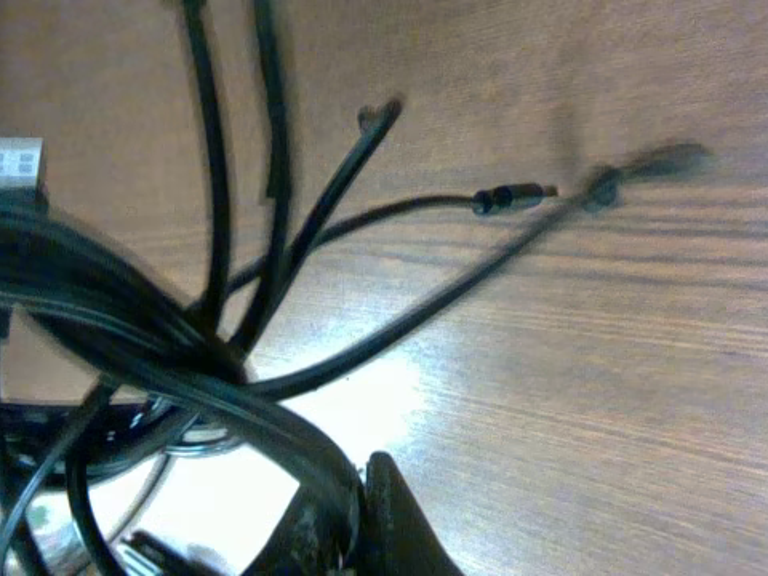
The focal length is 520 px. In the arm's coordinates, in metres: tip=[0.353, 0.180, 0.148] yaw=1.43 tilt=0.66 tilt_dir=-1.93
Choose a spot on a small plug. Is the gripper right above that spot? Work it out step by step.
Small plug: at (516, 197)
Going straight down, the gripper lands at: (595, 283)
Error right in the picture ≈ -0.036 m
Error up in the picture ≈ 0.033 m
Picture right, in the arm's axes = (cos(yaw), sin(yaw)) = (cos(1.43), sin(1.43)) = (0.140, 0.990)
Picture up, in the arm's axes = (-sin(yaw), cos(yaw)) = (-0.990, 0.140)
Move = error right × picture right + error up × picture up = -0.036 × (0.140, 0.990) + 0.033 × (-0.990, 0.140) = (-0.038, -0.031) m
Goal = tip + move = (0.353, 0.180) + (-0.038, -0.031) = (0.315, 0.149) m
Distance to move = √((-0.038)² + (-0.031)²) = 0.049 m
Lined up (within 0.02 m)? 0.049 ≥ 0.02, so no
